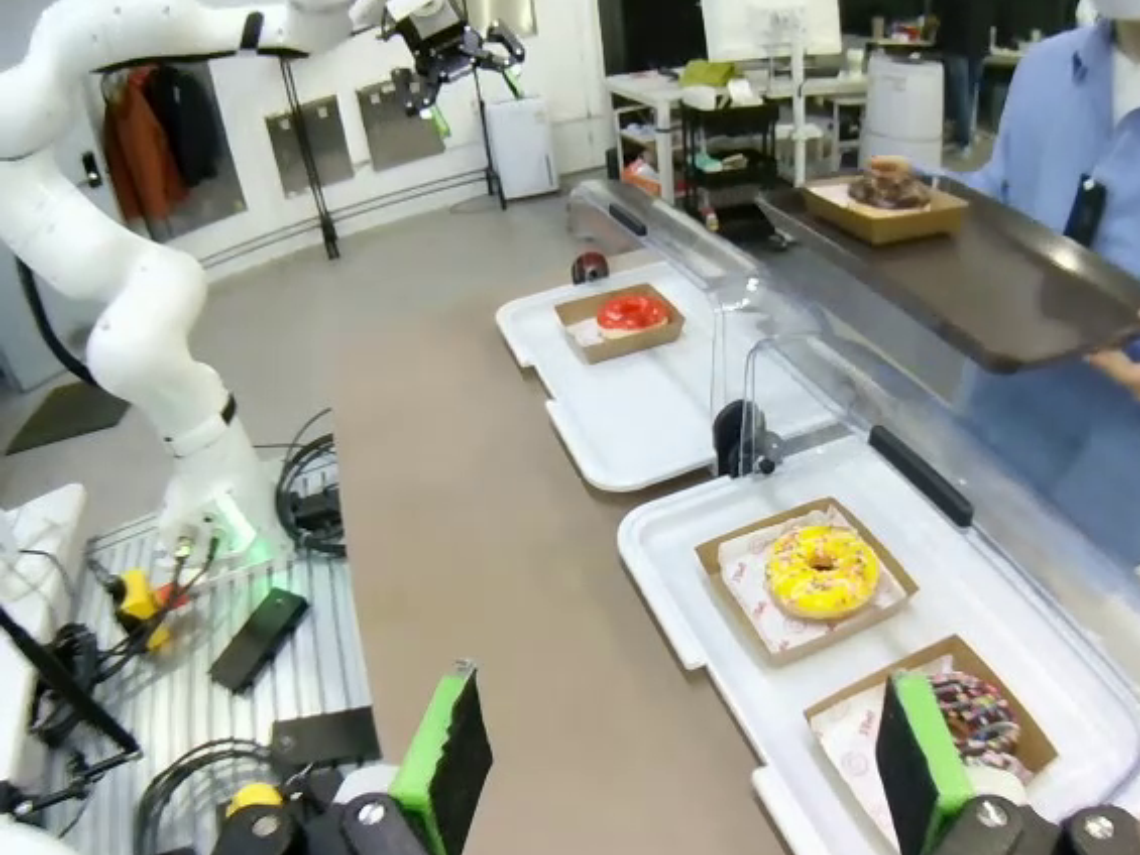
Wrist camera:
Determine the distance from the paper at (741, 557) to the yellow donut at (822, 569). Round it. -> It's about 7 cm.
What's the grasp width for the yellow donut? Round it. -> Probably around 9 cm.
